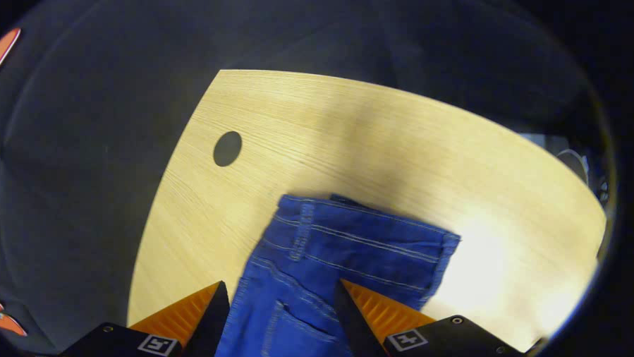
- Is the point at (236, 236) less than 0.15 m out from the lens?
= no
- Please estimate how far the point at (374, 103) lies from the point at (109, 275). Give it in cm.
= 58.0
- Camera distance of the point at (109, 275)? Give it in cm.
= 27.5
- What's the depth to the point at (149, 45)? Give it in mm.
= 208
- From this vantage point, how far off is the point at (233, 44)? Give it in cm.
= 33.4
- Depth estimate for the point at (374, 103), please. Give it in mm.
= 236
